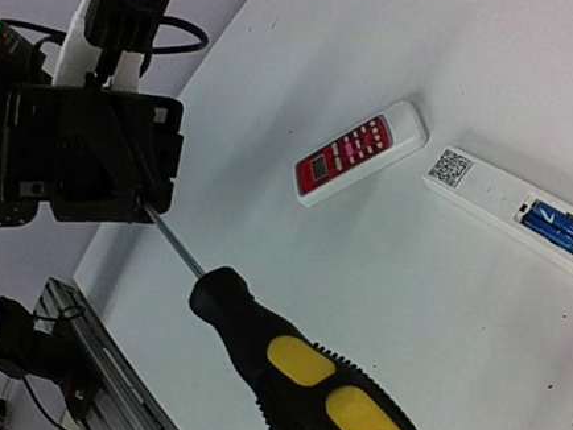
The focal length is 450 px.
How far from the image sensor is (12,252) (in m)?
0.656

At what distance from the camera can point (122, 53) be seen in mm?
220

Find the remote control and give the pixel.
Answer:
(512,207)

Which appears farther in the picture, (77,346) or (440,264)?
(77,346)

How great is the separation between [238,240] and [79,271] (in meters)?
0.388

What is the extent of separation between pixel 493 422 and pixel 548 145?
0.675 feet

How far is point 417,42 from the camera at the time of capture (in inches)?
17.55

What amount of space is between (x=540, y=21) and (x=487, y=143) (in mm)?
148

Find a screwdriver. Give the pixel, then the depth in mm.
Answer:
[308, 405], 87 mm

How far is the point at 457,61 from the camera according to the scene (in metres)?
0.400

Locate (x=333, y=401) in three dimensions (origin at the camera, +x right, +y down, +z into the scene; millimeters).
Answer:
(9, 38, 86)

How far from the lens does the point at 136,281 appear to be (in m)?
0.578

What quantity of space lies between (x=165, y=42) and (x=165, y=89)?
8.3 cm

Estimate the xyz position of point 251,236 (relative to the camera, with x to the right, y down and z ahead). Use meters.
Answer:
(-0.036, 0.022, 0.468)

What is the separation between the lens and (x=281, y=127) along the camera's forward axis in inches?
20.56

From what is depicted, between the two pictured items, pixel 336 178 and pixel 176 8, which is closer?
pixel 336 178

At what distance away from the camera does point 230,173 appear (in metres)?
0.545

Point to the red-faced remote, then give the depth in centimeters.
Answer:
(358, 151), 40.3 centimeters

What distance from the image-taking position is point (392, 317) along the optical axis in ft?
1.067

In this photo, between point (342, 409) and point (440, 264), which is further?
point (440, 264)
